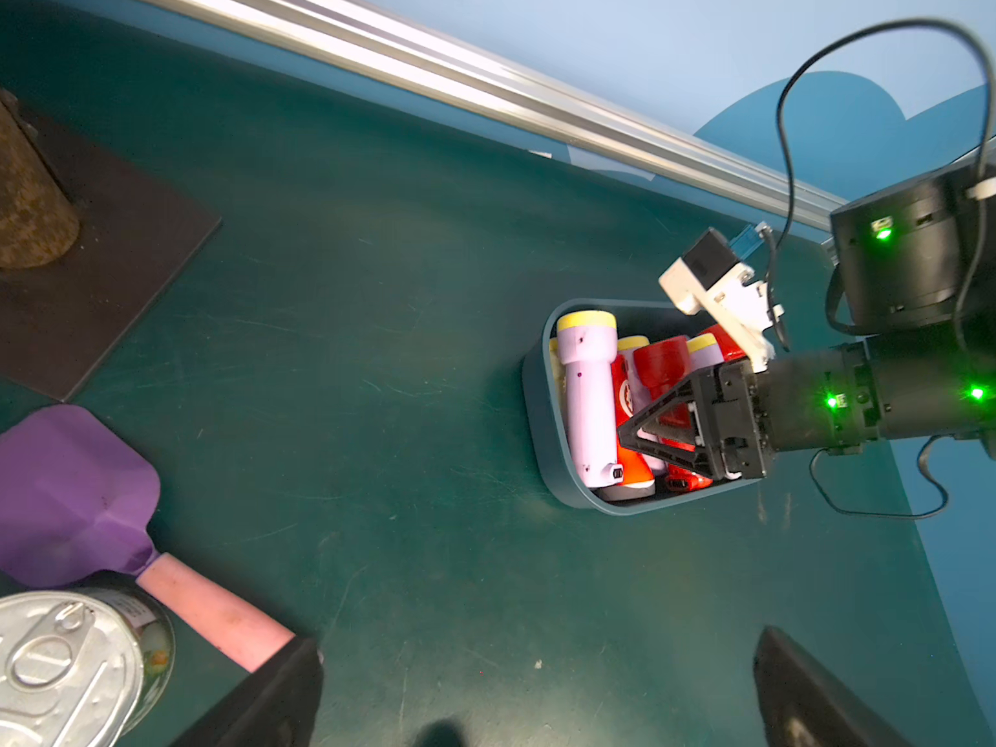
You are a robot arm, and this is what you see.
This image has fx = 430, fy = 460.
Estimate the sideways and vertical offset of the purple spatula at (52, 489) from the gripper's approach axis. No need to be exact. The alignment correction needed for the purple spatula at (52, 489) in gripper coordinates is 24 centimeters left and 5 centimeters down.
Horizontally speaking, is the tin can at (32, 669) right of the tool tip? nope
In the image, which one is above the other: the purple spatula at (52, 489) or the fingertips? The purple spatula at (52, 489) appears above the fingertips in the image.
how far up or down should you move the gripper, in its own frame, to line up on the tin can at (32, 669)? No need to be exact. The TCP, moving up or down in the end effector's frame to center on the tin can at (32, 669), needs to go 8 centimeters down.
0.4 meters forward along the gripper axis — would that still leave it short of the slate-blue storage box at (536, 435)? nope
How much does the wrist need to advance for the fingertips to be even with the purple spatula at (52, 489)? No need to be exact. Close to 11 centimeters.
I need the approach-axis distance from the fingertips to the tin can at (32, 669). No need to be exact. 4 centimeters forward.
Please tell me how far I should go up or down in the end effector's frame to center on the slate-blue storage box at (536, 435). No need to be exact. For the arm to point straight at the slate-blue storage box at (536, 435), its up/down shift in the gripper's own frame is 11 centimeters down.
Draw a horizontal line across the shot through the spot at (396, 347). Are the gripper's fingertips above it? Nope.
